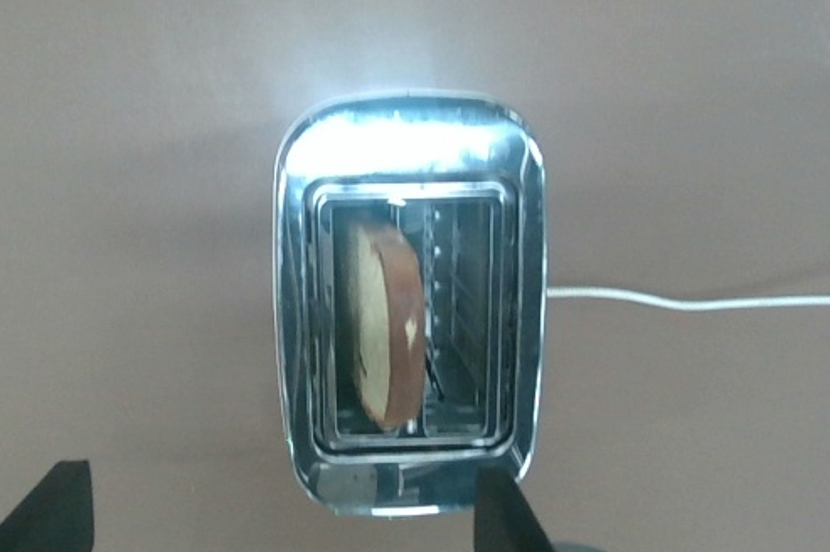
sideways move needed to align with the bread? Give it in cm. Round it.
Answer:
4 right
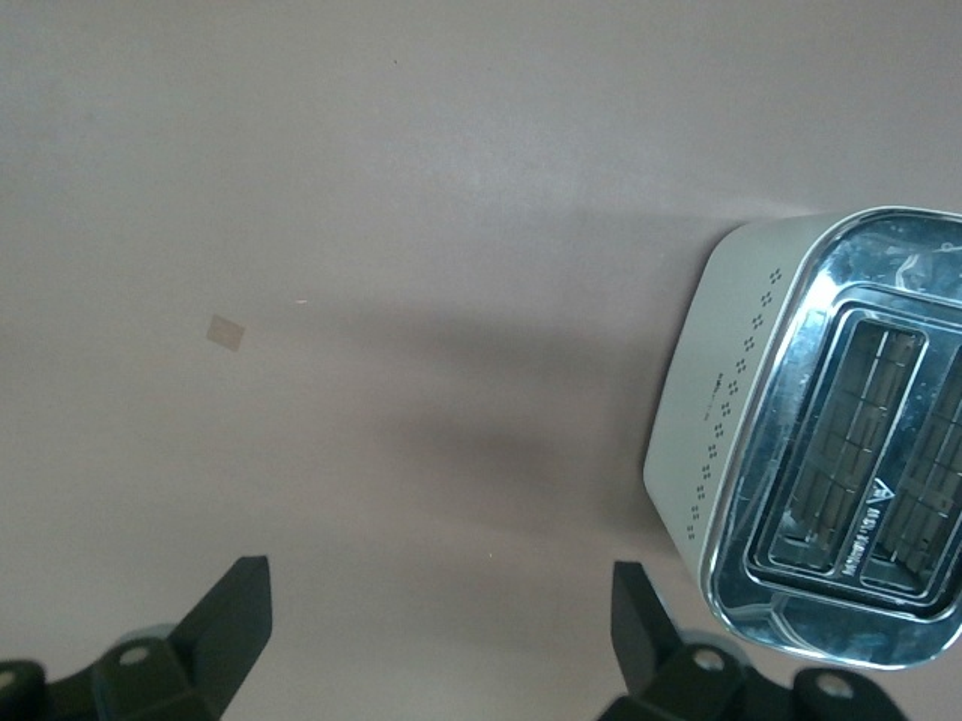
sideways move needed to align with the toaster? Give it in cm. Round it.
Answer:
18 right
